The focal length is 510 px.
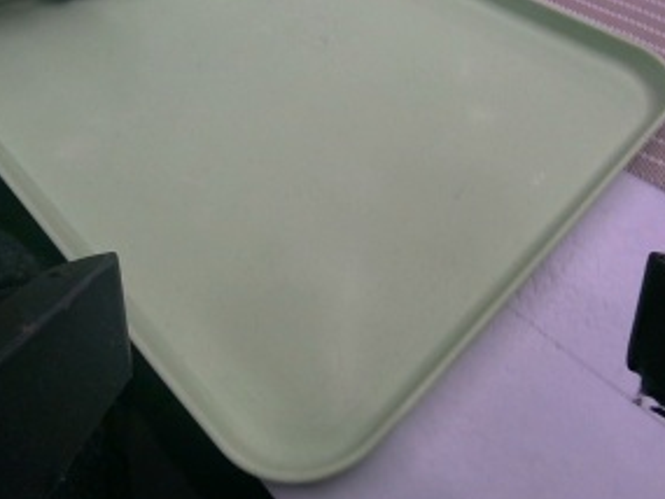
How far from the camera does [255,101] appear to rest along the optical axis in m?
0.263

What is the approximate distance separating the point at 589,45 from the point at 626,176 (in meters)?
0.083

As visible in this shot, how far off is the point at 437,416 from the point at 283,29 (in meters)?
0.229

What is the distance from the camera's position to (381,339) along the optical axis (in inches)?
7.54

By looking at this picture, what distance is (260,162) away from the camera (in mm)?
241

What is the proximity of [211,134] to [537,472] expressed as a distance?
202mm

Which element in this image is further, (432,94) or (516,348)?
(432,94)

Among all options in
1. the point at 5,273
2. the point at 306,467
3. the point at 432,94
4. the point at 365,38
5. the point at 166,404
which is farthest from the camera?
the point at 365,38

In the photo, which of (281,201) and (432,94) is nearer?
(281,201)

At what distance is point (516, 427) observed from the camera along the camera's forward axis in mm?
174

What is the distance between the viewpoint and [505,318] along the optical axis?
0.195 meters

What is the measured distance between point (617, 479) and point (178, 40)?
11.73 inches

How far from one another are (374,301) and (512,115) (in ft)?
0.398

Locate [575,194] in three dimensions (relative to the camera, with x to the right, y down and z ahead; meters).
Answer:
(0.105, -0.024, 0.220)

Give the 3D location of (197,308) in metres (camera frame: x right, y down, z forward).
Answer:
(-0.054, 0.024, 0.202)

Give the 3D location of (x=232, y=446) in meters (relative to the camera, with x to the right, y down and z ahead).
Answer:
(-0.033, 0.065, 0.167)

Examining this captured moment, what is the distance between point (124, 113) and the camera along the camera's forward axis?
0.868ft

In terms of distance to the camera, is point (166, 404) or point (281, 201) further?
point (281, 201)

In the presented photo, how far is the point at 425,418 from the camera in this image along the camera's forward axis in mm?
177

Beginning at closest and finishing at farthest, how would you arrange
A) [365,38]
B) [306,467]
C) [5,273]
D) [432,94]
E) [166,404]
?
[306,467] < [166,404] < [5,273] < [432,94] < [365,38]

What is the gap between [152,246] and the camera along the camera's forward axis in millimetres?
220

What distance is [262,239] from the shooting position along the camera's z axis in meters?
0.218

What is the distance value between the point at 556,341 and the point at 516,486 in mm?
54
